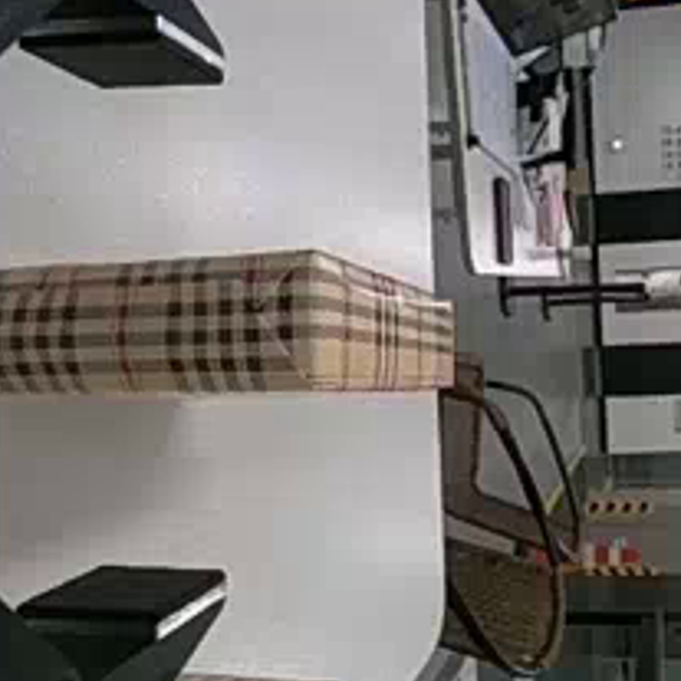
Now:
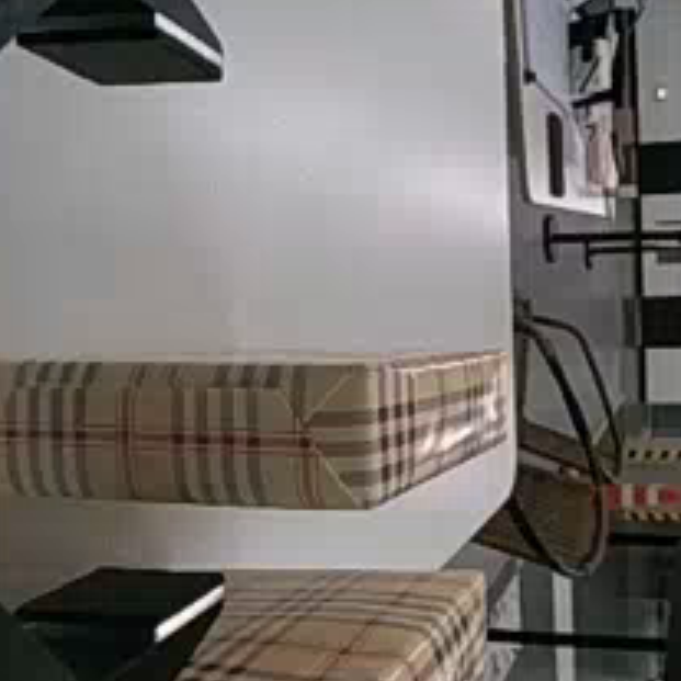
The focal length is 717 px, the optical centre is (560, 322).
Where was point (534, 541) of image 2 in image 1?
[483, 641]
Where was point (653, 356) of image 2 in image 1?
[613, 406]
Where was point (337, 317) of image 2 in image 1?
[165, 503]
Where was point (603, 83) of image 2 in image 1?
[553, 144]
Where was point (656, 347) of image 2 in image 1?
[616, 396]
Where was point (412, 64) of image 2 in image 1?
[299, 150]
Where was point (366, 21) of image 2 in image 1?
[227, 103]
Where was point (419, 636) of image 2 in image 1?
out of view
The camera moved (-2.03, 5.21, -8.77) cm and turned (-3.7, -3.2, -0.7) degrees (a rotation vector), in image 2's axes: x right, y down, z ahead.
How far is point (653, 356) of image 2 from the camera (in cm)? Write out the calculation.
Match in image 1: (613, 406)
Lens distortion: small
Corrected for the turn = (613, 406) rotated by (3.7, 3.2, 0.7) degrees = (652, 361)
Parallax in y = 361 - 356 = 5 px, too small to triangulate
Depth by eye ≈ 1048.7 cm
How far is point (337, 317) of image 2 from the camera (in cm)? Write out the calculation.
Match in image 1: (165, 503)
Lens distortion: small
Corrected for the turn = (165, 503) rotated by (3.7, 3.2, 0.7) degrees = (219, 446)
Parallax in y = 446 - 317 = 129 px
Pixels from centre = 446 - 322 = 124 px
Depth = (focal length × move down - pixels from centre × move ahead) / parallax = (717 × 5.21 - 124 × (-8.77)) / 129 = (3735.57 - (-1087.48)) / 129 = 4823.05 / 129 = 37.4 cm
